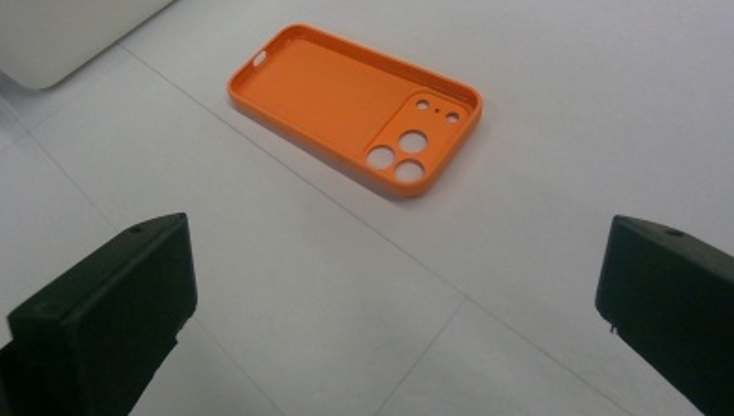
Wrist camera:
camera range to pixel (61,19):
27 centimetres
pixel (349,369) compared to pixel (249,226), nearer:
pixel (349,369)
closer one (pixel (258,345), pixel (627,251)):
pixel (627,251)
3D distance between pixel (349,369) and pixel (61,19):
30 centimetres
